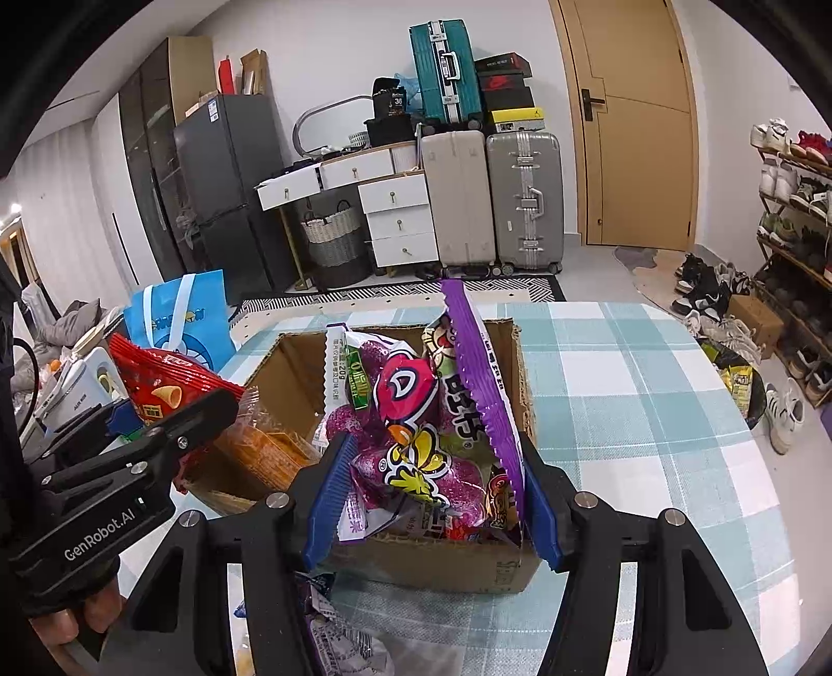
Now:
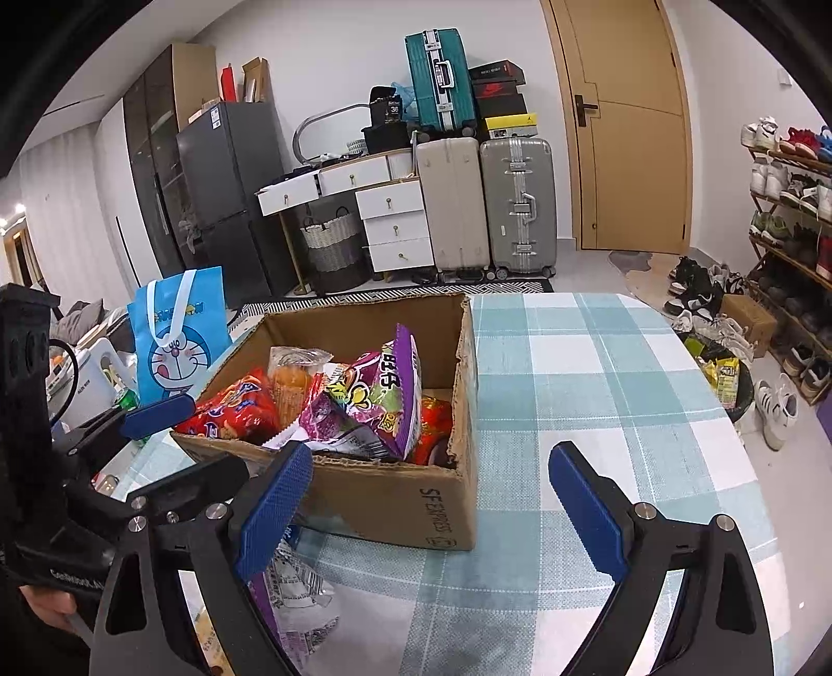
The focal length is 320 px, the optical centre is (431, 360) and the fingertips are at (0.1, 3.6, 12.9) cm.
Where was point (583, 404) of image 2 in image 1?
[620, 430]
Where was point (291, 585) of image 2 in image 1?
[338, 642]
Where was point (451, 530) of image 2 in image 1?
[511, 582]
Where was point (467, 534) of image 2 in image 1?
[525, 583]
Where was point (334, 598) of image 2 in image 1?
[387, 657]
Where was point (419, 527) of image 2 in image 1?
[477, 581]
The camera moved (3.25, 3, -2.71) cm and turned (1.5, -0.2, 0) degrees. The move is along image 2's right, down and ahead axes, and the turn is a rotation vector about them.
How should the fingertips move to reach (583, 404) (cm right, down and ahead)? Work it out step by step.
Match in image 1: (620, 430)
Lens distortion: too large to triangulate
Depth by eye ~ 28.2 cm
Right of the camera ~ 14.7 cm
Down from the camera ~ 4.3 cm
From the fingertips = (right, down, depth) - fingertips = (14.7, 4.3, 28.2) - (0.1, 3.6, 12.9) = (14.6, 0.7, 15.3) cm
Would the fingertips close on that exact spot? no
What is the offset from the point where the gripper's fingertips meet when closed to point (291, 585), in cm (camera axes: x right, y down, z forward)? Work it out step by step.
Match in image 1: (338, 642)
Lens distortion: too large to triangulate
Depth by eye ~ 12.2 cm
Right of the camera ~ -7.2 cm
Down from the camera ~ 11.6 cm
From the fingertips = (right, down, depth) - fingertips = (-7.2, 11.6, 12.2) - (0.1, 3.6, 12.9) = (-7.3, 8.0, -0.7) cm
Would the fingertips close on that exact spot? no
